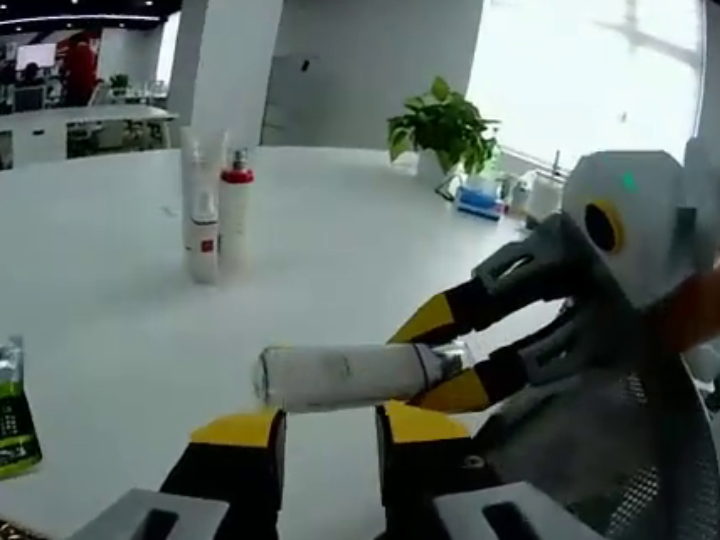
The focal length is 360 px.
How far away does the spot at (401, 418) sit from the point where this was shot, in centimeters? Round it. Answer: approximately 10 cm
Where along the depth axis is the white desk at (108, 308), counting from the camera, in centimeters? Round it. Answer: approximately 32 cm
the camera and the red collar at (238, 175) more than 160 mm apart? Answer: yes
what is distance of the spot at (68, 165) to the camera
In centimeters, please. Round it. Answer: approximately 71 cm
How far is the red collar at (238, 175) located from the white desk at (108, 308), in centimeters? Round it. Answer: approximately 22 cm
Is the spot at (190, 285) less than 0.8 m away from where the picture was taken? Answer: yes
